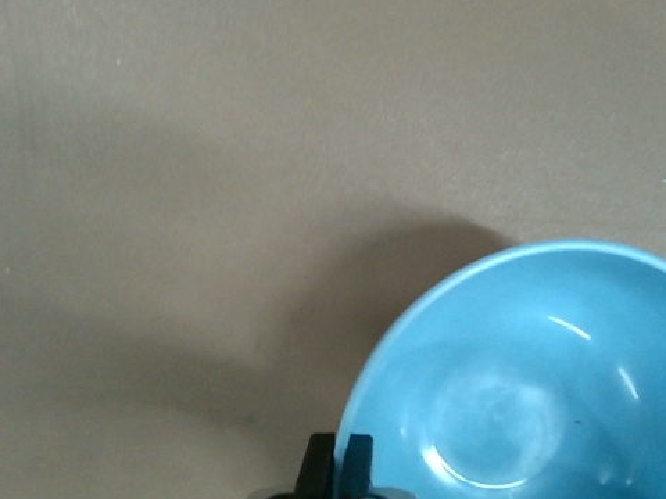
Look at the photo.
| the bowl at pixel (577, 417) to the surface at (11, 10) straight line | 0.228 meters |
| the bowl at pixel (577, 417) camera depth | 0.182 meters |
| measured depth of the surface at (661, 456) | 0.166 meters |
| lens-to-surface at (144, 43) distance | 0.180 meters |
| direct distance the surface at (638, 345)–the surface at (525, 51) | 0.109 meters |
